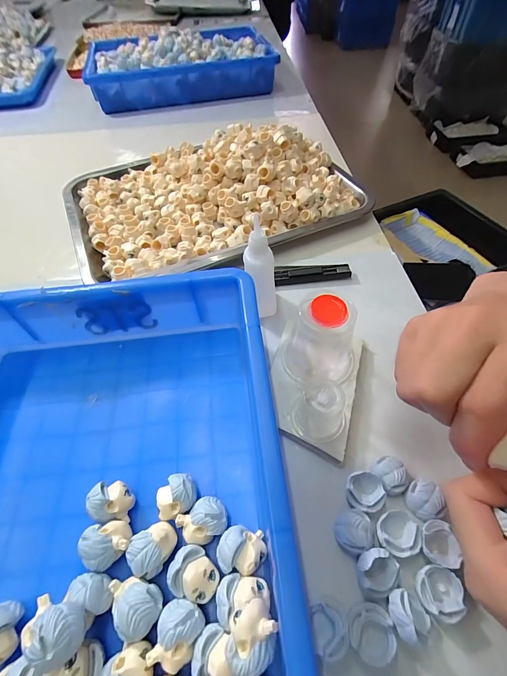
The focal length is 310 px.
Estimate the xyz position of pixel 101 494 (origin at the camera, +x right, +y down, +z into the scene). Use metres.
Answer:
(-0.094, 0.097, 0.193)

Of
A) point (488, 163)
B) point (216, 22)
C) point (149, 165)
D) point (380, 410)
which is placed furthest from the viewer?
point (488, 163)

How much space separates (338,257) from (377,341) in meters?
0.123

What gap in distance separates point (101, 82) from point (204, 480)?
2.280 ft

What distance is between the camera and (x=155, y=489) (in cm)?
21.5

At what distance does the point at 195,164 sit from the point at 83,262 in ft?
0.593

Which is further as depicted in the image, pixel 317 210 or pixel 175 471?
pixel 317 210

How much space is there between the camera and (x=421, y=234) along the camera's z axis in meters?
0.670

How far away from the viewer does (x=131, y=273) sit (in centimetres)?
32.0

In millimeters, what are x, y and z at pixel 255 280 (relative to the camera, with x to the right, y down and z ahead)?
(2, -50, 272)

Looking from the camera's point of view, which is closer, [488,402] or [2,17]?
[488,402]

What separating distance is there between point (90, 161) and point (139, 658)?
2.335 ft

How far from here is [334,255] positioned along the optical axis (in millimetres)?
360

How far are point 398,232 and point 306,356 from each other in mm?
551

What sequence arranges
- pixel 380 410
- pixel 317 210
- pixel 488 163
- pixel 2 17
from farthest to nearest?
pixel 488 163, pixel 2 17, pixel 317 210, pixel 380 410

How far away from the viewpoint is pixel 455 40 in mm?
1833

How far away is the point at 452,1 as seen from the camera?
5.892ft

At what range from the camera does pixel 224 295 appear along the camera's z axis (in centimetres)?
26.4

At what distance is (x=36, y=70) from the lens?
0.712 m

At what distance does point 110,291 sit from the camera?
0.811ft

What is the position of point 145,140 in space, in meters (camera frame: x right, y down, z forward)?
(-0.211, -0.387, 0.615)

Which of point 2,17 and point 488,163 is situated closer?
point 2,17

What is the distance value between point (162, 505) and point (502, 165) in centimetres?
235.2
